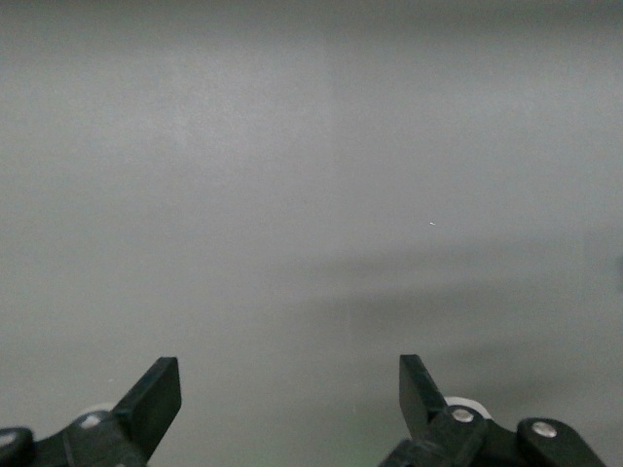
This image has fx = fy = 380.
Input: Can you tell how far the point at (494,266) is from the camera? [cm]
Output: 58 centimetres from the camera.
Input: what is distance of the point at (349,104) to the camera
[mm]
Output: Looks like 530 millimetres.
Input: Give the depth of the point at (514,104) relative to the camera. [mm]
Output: 542 millimetres.
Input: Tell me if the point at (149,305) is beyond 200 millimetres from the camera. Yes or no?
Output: Yes.
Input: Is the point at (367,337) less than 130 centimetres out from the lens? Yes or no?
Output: Yes.
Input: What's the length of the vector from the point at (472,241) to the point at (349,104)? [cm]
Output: ~28 centimetres
